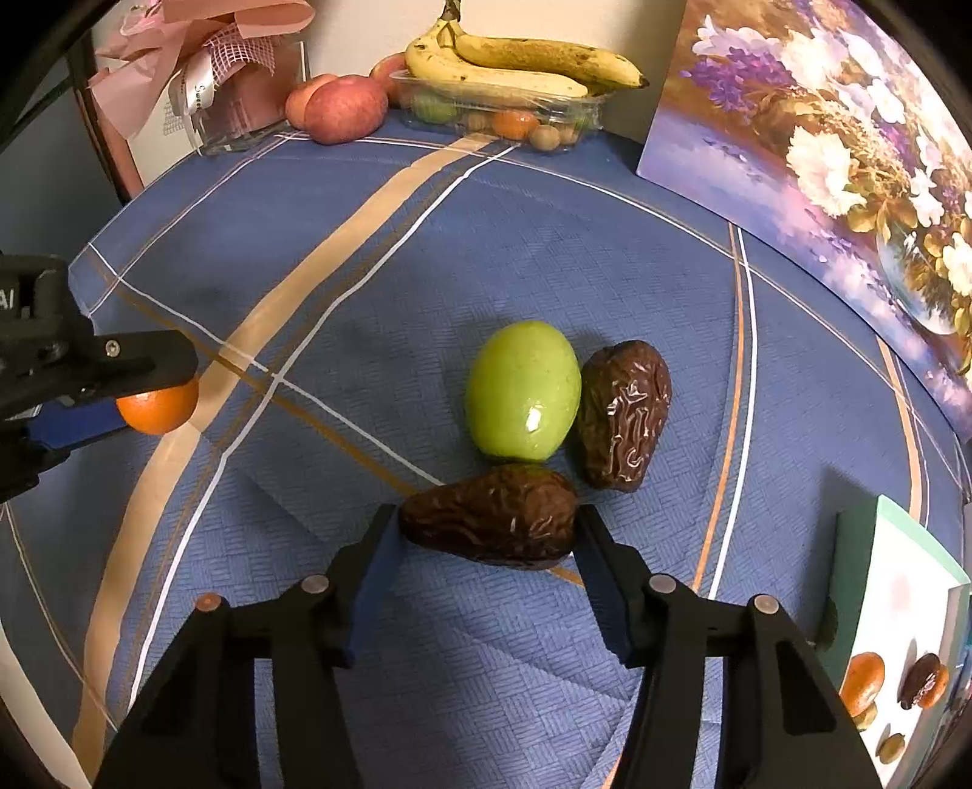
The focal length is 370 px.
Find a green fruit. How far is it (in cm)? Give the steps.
Location: (524, 379)
Edge pixels: (517, 459), (528, 321)
Size in the image = sqrt((528 - 517)^2 + (459 - 321)^2) = 138 px
Real size ≈ 4.7 cm
Distance from the camera = focal length * real size / size in the image = 370 * 4.7 / 138 = 12.6 cm
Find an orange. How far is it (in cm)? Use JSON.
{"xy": [514, 124], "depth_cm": 24.2}
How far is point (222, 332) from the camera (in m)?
0.155
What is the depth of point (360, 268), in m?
0.175
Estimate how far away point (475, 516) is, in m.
0.106
